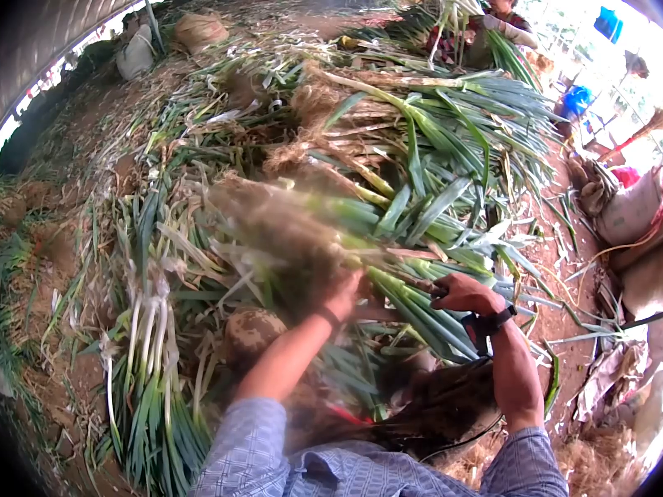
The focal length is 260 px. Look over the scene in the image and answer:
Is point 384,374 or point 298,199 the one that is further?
point 384,374

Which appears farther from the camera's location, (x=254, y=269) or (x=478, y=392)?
(x=254, y=269)

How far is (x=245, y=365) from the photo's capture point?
1.275 feet

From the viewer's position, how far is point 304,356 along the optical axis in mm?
388

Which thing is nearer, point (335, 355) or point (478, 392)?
point (478, 392)

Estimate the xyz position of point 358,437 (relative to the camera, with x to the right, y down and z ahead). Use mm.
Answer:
(52, 395, 422)

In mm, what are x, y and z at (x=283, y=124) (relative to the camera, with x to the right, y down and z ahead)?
(-240, -603, 1118)

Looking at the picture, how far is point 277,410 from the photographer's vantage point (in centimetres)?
27.2

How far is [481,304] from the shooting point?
1.231 feet

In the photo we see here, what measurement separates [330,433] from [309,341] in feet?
0.739

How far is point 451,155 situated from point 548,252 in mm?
810

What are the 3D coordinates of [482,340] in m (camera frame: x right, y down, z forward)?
(0.269, 0.168, 0.378)

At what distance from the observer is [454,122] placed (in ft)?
2.073

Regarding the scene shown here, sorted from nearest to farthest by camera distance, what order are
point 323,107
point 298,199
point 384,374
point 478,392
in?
point 478,392 < point 298,199 < point 323,107 < point 384,374

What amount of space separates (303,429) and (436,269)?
0.467m

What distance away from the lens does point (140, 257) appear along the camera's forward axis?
2.520 feet

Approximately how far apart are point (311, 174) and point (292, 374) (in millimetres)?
524

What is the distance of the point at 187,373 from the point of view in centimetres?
76.1

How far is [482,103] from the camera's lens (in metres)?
0.604

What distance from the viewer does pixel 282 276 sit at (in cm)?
77.7

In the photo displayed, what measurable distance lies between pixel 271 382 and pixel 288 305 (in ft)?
1.514

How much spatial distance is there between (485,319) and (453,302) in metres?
0.070

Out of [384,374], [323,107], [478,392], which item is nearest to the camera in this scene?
[478,392]
